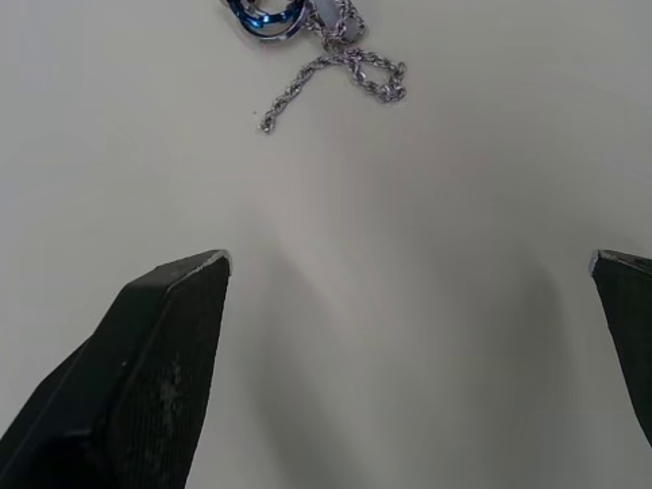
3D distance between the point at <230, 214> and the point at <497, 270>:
2.6 inches.
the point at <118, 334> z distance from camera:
2.7 inches.
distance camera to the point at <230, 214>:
5.3 inches.
